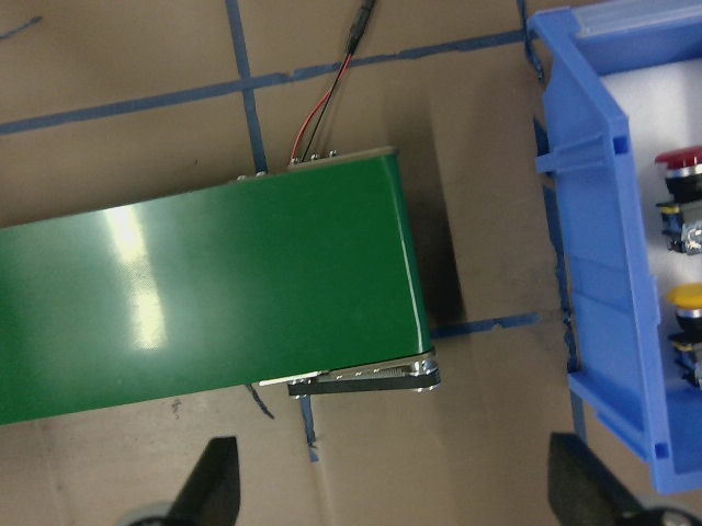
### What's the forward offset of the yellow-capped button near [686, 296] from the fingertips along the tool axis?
23.0 cm

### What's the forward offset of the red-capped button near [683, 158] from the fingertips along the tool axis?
22.4 cm

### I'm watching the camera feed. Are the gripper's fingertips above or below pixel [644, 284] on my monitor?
Below

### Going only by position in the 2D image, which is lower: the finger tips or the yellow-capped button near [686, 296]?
The finger tips

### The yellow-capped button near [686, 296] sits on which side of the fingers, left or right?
Right

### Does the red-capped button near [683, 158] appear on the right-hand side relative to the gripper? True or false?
True

